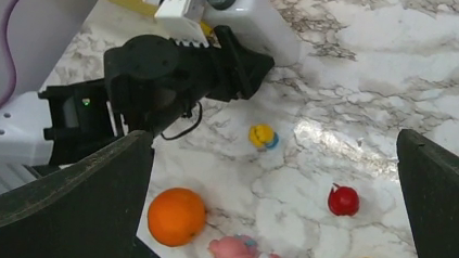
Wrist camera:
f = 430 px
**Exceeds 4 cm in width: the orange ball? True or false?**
true

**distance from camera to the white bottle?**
50.5 cm

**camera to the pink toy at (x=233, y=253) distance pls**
51.2 cm

